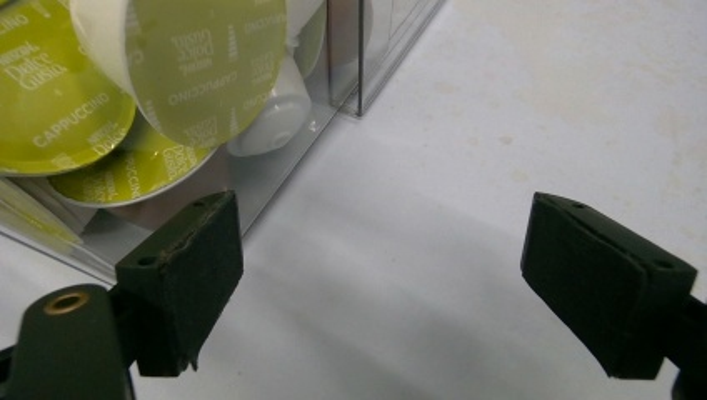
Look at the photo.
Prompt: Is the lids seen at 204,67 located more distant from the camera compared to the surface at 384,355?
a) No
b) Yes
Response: a

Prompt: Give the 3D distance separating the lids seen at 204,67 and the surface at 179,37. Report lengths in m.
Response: 0.010 m

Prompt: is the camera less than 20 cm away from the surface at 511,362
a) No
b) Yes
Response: b

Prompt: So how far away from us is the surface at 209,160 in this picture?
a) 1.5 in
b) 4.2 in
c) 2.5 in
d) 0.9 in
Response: b

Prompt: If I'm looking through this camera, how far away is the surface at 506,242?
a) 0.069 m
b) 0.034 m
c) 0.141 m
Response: c

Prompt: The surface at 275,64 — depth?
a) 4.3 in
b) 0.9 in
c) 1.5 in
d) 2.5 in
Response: a

